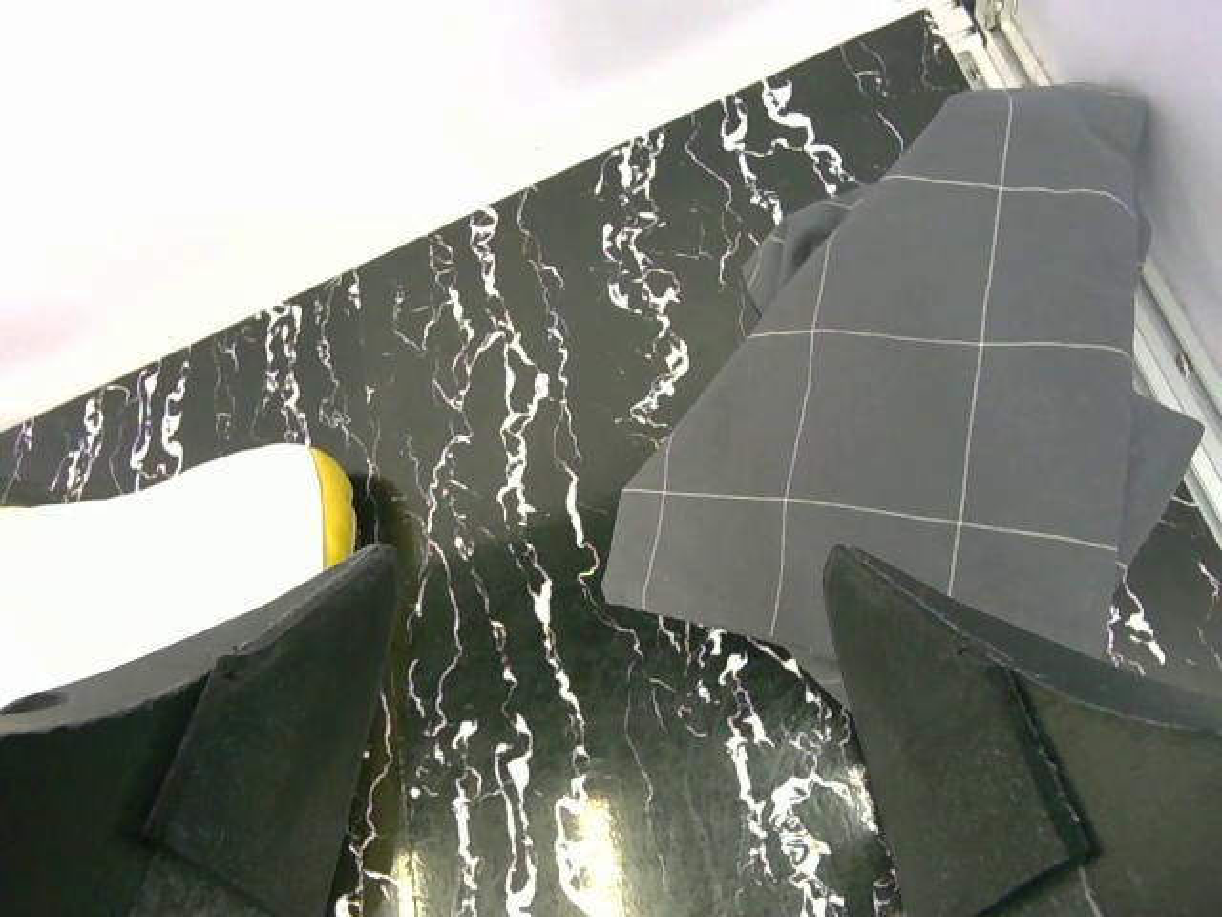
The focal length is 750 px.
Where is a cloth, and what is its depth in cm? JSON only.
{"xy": [927, 405], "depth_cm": 38.0}
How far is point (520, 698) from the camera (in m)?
0.499
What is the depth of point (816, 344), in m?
0.418
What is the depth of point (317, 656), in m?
0.108
